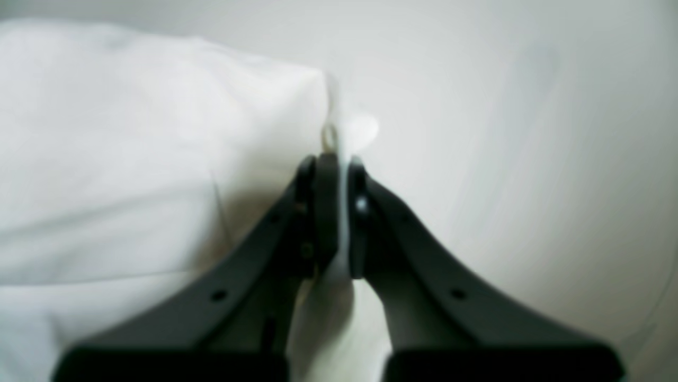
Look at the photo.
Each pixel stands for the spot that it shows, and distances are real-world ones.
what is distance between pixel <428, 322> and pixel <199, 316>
about 0.046 meters

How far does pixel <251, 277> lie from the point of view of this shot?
about 0.065 meters

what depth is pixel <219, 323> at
about 0.052 meters

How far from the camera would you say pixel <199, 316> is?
about 0.054 meters

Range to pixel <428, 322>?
about 0.061 meters

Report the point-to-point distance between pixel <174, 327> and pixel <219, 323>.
about 0.007 meters

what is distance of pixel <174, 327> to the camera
about 0.051 meters

